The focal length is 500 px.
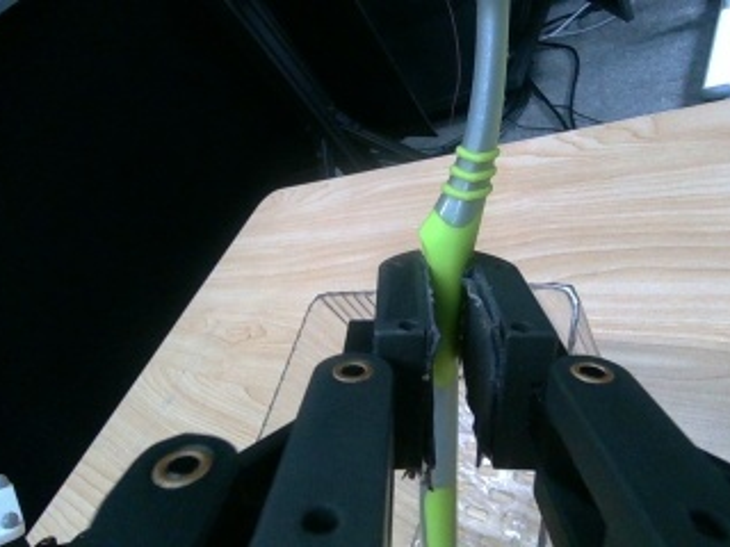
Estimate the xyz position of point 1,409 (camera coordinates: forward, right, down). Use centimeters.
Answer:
(90.3, -63.7, 23.8)

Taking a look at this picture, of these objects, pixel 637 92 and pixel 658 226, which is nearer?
pixel 658 226

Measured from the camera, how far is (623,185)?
303mm

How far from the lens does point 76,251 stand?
99.0cm

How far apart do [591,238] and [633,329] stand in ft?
0.233

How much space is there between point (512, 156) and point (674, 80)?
46.51 inches

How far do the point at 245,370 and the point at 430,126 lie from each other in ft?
4.149

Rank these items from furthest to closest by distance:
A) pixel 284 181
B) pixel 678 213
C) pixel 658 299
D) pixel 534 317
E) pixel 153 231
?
pixel 284 181 > pixel 153 231 > pixel 678 213 > pixel 658 299 > pixel 534 317

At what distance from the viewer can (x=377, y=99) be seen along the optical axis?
141.7cm

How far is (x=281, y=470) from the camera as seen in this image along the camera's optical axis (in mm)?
55

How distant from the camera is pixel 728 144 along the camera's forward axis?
27.6 centimetres

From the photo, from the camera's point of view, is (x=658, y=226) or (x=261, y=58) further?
(x=261, y=58)

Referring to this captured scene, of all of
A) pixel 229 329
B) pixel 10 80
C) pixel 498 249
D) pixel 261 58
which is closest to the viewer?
pixel 498 249

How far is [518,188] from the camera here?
14.10 inches

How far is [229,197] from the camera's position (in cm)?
124.3

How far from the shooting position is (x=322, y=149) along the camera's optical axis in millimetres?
1445

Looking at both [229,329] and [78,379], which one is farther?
[78,379]

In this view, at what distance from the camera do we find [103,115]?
102.3 cm

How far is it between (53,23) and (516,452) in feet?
3.881

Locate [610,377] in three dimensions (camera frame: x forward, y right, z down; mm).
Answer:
(68, 34, 15)

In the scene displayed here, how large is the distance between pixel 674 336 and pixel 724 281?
0.122 feet

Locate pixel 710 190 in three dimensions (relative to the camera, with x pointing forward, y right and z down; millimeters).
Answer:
(264, 193, -47)

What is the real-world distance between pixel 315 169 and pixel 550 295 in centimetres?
136.7
